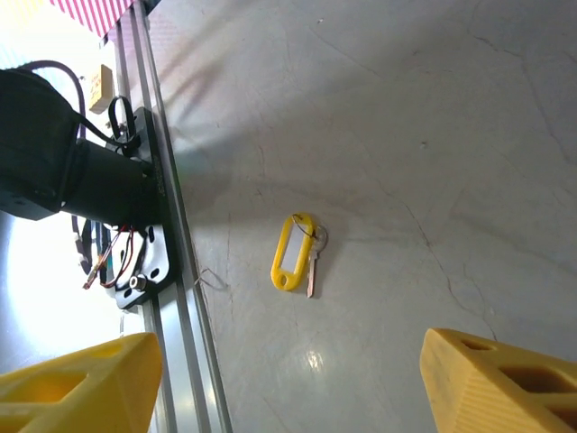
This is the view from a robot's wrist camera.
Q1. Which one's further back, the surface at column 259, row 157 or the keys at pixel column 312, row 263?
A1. the surface at column 259, row 157

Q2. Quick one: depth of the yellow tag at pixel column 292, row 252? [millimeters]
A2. 217 millimeters

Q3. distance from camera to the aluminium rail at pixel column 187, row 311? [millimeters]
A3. 257 millimeters

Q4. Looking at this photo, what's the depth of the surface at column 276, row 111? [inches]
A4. 10.3 inches

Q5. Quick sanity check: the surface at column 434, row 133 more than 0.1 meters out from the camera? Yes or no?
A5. yes

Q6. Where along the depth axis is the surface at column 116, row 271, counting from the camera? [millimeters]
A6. 303 millimeters

